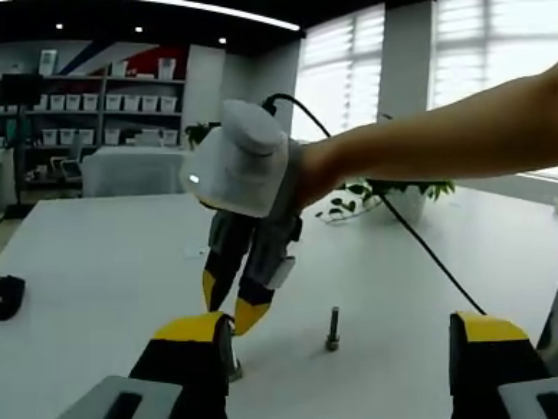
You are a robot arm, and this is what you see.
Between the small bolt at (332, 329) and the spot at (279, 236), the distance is 17.5 cm.
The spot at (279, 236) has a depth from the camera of 24.4 cm.
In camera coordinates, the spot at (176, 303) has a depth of 43.0 cm.
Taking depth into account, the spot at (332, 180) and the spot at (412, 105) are 271.8 cm apart.
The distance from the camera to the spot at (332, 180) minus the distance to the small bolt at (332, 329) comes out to -9.4 cm.
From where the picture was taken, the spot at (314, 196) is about 25.1 cm away.
